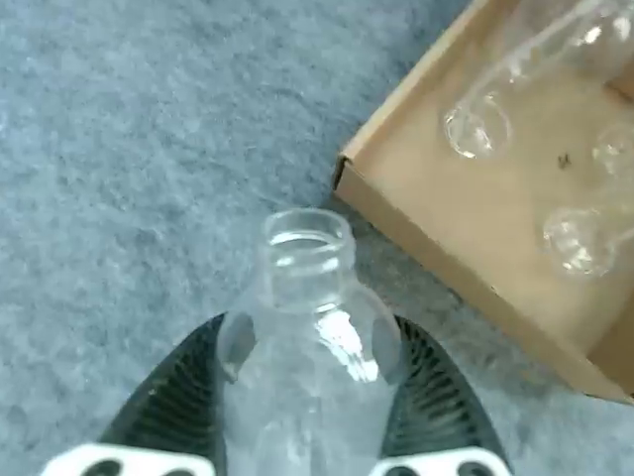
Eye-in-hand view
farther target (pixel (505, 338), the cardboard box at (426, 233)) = pixel (505, 338)
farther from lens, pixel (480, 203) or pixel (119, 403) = pixel (480, 203)
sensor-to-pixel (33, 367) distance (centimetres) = 18.5
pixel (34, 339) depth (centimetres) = 18.7
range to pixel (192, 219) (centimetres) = 20.6
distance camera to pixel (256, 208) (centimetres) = 20.9
